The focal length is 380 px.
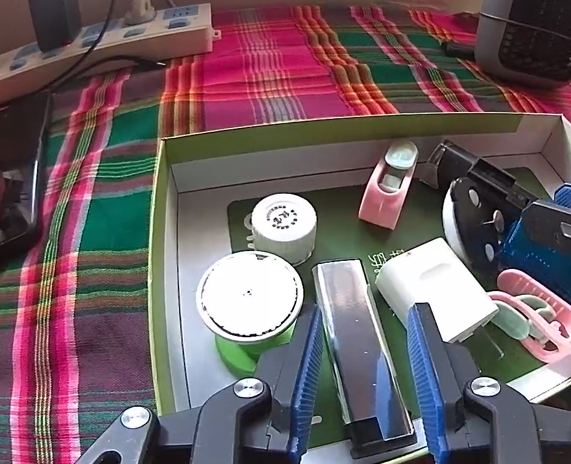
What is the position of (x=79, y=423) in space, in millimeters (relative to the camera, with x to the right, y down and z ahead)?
(-86, 74, 121)

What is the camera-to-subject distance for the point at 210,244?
17.2cm

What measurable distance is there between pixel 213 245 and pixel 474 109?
8.67 inches

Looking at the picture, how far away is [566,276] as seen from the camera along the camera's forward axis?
13.2 centimetres

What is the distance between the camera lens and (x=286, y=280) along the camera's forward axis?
4.79 inches

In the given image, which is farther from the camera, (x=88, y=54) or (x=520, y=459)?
(x=88, y=54)

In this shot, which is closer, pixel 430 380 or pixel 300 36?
pixel 430 380

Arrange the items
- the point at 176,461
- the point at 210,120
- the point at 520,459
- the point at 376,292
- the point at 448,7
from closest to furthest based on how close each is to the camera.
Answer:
the point at 520,459
the point at 176,461
the point at 376,292
the point at 210,120
the point at 448,7

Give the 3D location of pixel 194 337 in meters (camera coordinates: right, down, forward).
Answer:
(-0.037, 0.041, 0.143)

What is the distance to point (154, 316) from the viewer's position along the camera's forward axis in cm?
11.4

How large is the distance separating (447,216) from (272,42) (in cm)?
25.0

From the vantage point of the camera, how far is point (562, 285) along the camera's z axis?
0.134 meters

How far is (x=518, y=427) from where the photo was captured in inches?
2.25

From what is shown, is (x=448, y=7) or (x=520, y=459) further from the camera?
(x=448, y=7)

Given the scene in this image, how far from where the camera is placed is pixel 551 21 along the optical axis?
0.769 feet

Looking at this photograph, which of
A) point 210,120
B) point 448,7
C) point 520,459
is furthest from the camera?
point 448,7

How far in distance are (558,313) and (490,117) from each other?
11.9 centimetres

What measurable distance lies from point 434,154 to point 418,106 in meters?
0.088

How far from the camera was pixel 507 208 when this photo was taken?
16.2 centimetres

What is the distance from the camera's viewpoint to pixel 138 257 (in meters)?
0.169

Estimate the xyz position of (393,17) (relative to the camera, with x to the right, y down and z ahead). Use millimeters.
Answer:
(116, -252, 380)

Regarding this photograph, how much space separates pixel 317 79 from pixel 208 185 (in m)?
0.136

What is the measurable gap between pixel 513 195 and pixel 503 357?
0.082 meters
